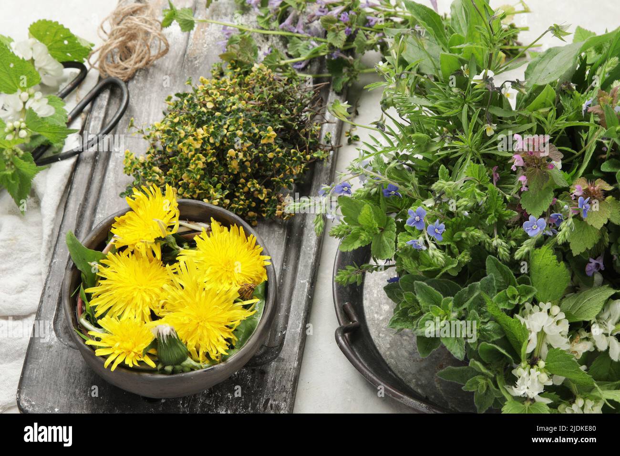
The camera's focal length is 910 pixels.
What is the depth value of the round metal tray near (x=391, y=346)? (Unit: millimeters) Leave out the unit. 543
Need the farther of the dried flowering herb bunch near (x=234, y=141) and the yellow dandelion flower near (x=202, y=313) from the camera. dried flowering herb bunch
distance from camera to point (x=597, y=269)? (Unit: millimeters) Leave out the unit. 461
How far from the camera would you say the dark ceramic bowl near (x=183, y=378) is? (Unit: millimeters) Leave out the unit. 478
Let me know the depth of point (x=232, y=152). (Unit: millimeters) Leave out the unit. 549
